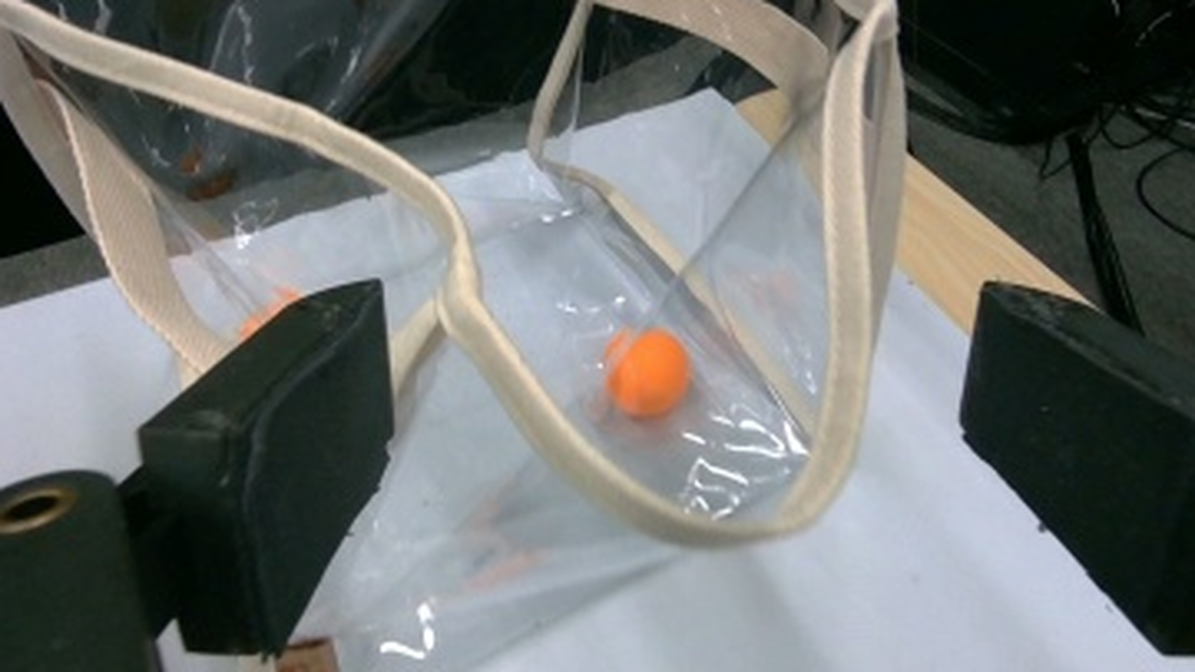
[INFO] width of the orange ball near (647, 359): 3.5 centimeters
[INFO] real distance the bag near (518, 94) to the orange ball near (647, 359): 14.7 centimeters
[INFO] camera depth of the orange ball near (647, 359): 31.7 centimeters
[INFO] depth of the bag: 35.8 centimeters
